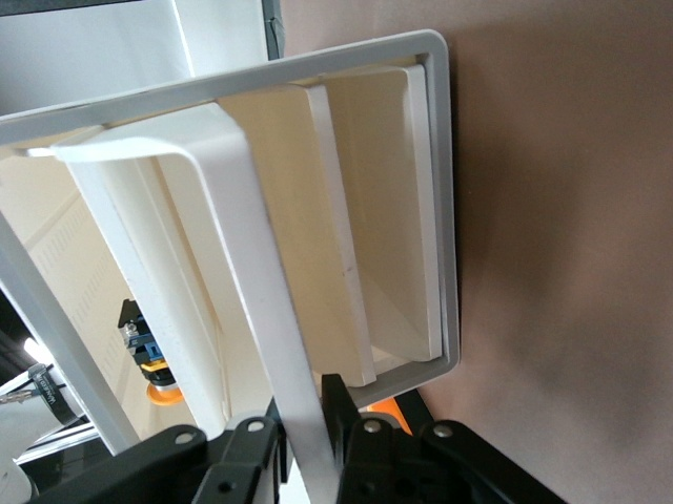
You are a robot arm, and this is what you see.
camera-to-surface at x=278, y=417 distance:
129 mm.
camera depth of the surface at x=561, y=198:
210 mm.
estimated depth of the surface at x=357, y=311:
321 mm.
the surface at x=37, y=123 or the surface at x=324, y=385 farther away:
The surface at x=37, y=123.
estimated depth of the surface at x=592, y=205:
193 mm.
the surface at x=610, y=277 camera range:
194 mm.
